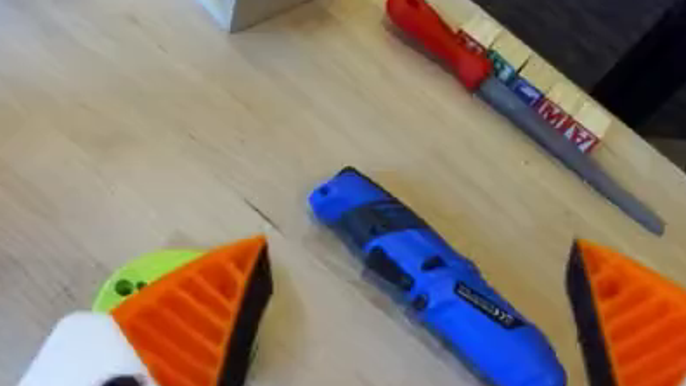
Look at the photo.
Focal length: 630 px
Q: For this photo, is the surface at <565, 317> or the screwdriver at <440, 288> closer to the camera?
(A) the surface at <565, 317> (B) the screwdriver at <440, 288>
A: (B) the screwdriver at <440, 288>
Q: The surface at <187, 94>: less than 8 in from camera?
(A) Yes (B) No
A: (B) No
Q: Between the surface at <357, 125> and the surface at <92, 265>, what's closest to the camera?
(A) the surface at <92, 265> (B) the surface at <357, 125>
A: (A) the surface at <92, 265>
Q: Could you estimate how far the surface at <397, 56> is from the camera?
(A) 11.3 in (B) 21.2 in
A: (B) 21.2 in
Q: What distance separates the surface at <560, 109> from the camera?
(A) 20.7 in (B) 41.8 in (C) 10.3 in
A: (A) 20.7 in
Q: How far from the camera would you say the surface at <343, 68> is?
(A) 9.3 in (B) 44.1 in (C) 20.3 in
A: (C) 20.3 in
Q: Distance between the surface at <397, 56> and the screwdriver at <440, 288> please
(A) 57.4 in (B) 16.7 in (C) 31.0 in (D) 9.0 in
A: (D) 9.0 in
